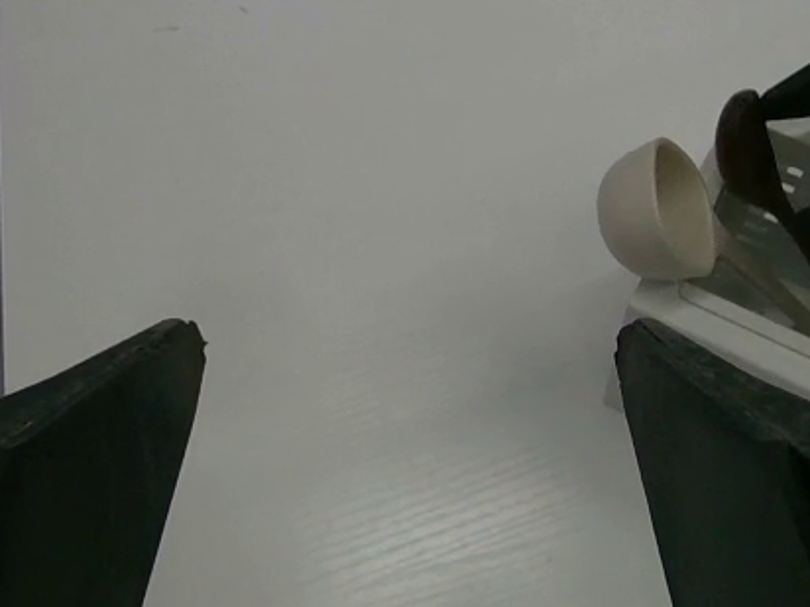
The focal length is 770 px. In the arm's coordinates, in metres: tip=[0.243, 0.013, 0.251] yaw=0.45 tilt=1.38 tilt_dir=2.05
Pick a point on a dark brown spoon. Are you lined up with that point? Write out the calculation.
Dark brown spoon: pixel (746, 152)
Where the gripper would land if lowered vertically: (491, 513)
Error right in the picture ≈ 0.100 m
Error up in the picture ≈ 0.090 m
Picture right, in the arm's axes = (cos(yaw), sin(yaw)) = (cos(0.45), sin(0.45)) = (0.900, 0.435)
Picture up, in the arm's axes = (-sin(yaw), cos(yaw)) = (-0.435, 0.900)
Move = error right · picture right + error up · picture up = 0.100 · (0.900, 0.435) + 0.090 · (-0.435, 0.900) = (0.051, 0.124) m
Target = tip + move = (0.243, 0.013) + (0.051, 0.124) = (0.294, 0.137) m
Length of the move = √(0.051² + 0.124²) = 0.134 m
Lined up (within 0.02 m)? 0.134 ≥ 0.02, so no
